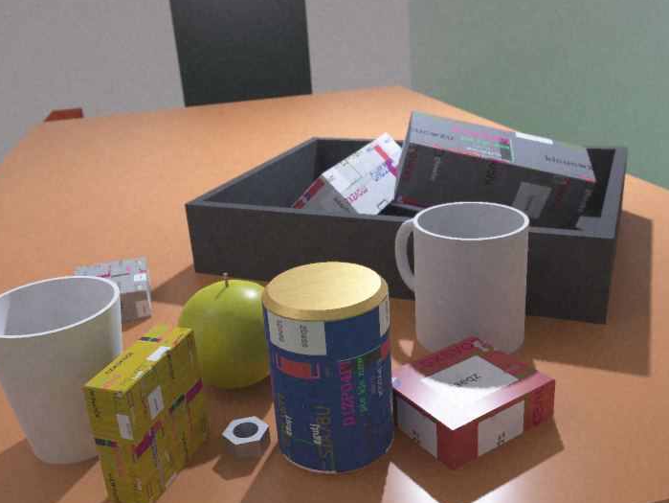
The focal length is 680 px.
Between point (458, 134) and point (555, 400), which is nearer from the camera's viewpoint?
point (555, 400)

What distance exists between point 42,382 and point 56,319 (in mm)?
74

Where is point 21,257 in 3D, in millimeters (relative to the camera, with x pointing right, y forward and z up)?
(-360, 785, -7)

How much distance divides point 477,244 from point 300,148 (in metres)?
0.440

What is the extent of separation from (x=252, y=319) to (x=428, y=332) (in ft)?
0.469

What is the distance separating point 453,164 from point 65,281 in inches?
15.23

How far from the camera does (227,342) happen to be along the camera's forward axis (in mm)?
459

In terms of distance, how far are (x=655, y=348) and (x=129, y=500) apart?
38.6 cm

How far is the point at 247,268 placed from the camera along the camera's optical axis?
0.678 metres

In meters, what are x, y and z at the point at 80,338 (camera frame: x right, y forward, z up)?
(-0.149, 0.399, -0.051)

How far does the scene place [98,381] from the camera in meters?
0.369

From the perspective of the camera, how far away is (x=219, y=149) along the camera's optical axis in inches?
48.55

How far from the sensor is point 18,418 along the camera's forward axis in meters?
0.425

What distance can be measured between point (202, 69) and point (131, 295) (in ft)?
6.380

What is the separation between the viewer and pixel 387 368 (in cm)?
39.8

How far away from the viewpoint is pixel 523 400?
41.9cm

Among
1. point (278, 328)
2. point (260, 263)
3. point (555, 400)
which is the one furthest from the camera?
point (260, 263)

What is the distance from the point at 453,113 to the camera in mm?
1407

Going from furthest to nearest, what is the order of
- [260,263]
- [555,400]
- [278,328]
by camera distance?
[260,263], [555,400], [278,328]

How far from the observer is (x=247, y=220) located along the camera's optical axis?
0.656 meters

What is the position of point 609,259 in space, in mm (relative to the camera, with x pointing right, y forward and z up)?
(215, 529, -6)
